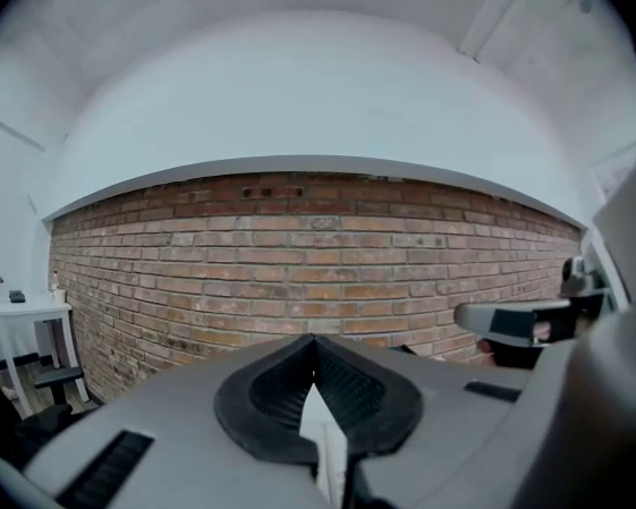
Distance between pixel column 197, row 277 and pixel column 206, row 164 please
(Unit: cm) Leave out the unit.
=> 39.5
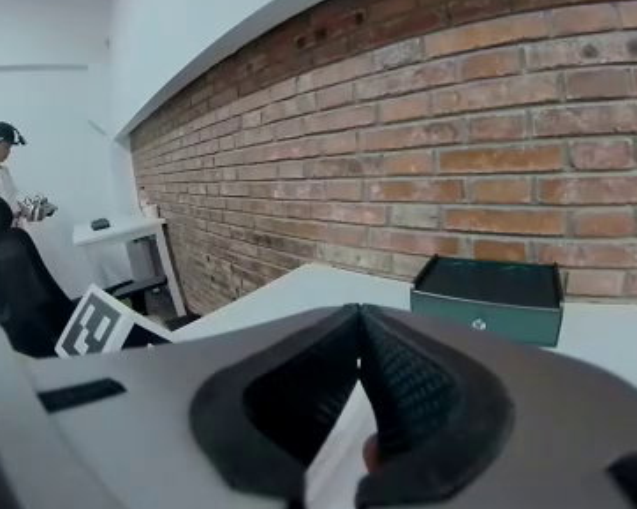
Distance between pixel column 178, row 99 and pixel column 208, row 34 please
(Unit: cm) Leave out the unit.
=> 68.8
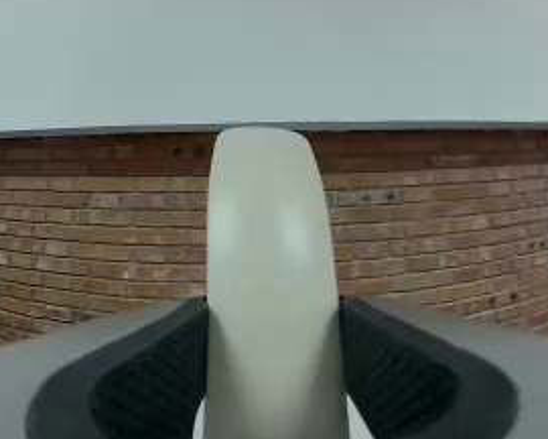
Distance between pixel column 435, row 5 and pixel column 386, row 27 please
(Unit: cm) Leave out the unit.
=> 25.8
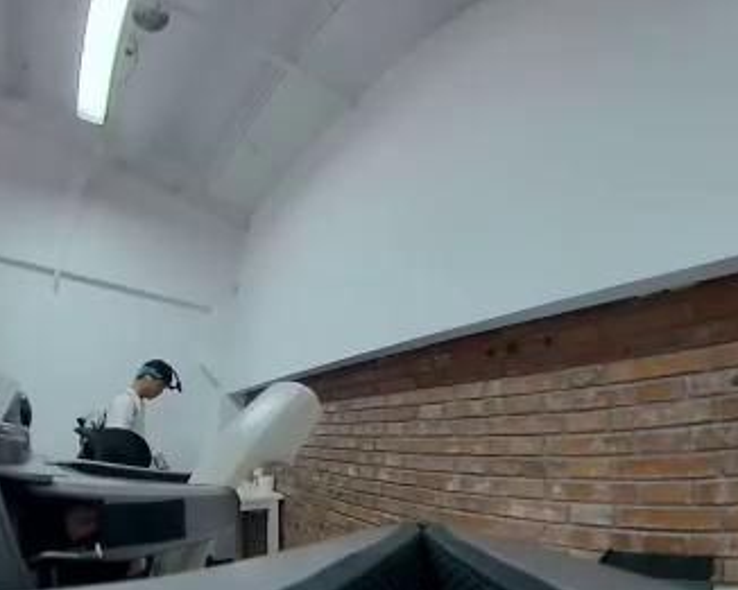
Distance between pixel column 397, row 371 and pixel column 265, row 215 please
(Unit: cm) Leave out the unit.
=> 227.5
